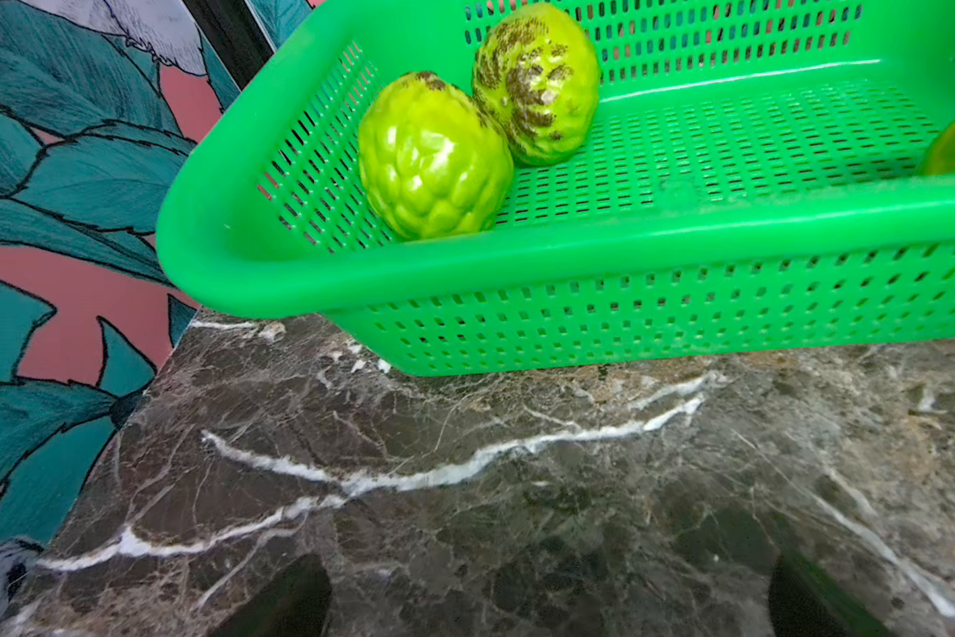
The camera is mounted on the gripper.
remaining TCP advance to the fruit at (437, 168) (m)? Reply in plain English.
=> That'd be 0.139 m.
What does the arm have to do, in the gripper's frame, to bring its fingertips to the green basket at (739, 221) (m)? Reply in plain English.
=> 0.046 m right, 0.058 m up and 0.045 m forward.
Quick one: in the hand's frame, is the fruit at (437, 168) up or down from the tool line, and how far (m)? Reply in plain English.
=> Shift 0.054 m up.
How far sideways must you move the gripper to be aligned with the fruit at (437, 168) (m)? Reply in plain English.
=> My estimate is 0.046 m left.
